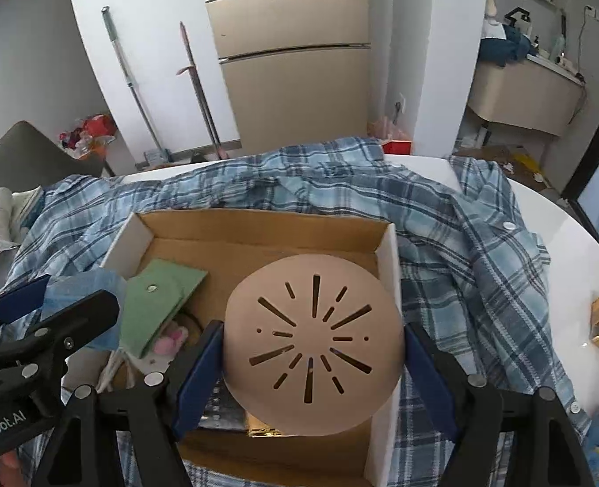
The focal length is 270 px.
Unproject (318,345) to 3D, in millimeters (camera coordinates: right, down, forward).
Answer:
(8, 41, 104)

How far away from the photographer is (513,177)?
4.277ft

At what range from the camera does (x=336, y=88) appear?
0.876 meters

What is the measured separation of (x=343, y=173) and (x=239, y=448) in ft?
0.887

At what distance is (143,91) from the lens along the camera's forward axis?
48.13 inches

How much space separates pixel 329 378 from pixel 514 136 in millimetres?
2209

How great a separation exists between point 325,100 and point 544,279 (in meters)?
0.954

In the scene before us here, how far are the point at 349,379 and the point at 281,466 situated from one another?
0.347 ft

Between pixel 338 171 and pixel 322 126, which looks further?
pixel 322 126

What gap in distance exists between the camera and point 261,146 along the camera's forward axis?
1.080 meters

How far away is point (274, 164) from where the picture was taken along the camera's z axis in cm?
30.6

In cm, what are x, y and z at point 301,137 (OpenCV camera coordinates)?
(0.4, -43.4, 105.4)

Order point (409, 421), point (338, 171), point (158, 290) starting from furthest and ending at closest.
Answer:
point (338, 171) → point (158, 290) → point (409, 421)

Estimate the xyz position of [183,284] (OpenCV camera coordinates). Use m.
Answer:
(-0.097, 0.033, 0.209)

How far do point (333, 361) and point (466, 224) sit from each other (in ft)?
0.531

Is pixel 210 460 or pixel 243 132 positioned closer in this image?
pixel 210 460

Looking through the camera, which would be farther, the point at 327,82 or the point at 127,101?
the point at 127,101

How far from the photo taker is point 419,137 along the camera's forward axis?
1.128 m

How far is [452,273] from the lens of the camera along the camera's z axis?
19.1cm

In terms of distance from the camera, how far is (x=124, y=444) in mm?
140

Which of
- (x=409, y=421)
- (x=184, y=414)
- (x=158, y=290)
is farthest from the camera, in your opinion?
(x=158, y=290)

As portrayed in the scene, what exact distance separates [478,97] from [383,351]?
1.387m

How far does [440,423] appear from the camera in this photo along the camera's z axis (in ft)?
0.203
